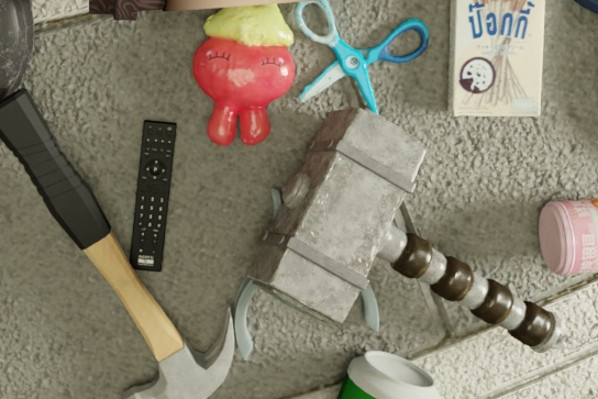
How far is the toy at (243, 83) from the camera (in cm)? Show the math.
Edge pixels: (250, 5), (250, 145)
True size: about 12.5 cm
Apparent size = 145 - 5 = 140 px
Focal length: about 1010 px
Depth = focal length * true size / apparent size = 1010 * 12.5 / 140 = 90.2 cm
